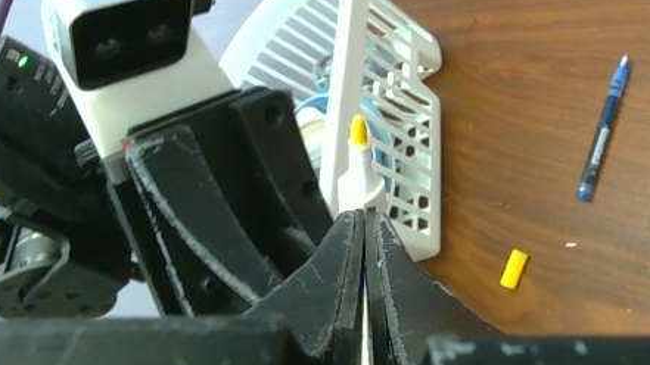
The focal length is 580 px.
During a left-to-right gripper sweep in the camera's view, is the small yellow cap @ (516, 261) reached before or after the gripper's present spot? After
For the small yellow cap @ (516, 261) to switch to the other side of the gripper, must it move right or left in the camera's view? Left
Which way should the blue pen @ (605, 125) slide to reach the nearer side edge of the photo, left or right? Right
